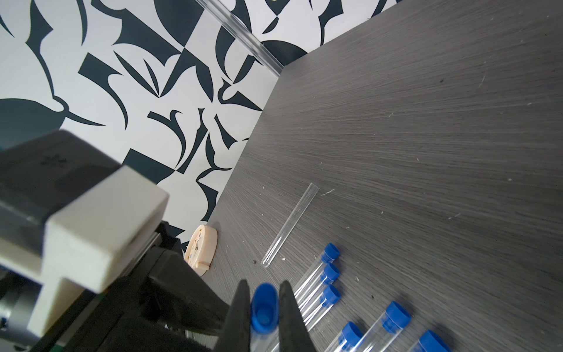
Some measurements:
[INFO] deeper object, the point at (225, 284) vs the blue stopper at (264, 308): point at (225, 284)
[INFO] deeper object, the cream round clock at (201, 250) vs the point at (469, 132): cream round clock at (201, 250)
[INFO] deeper object, the point at (487, 150) vs the point at (110, 62): point at (110, 62)
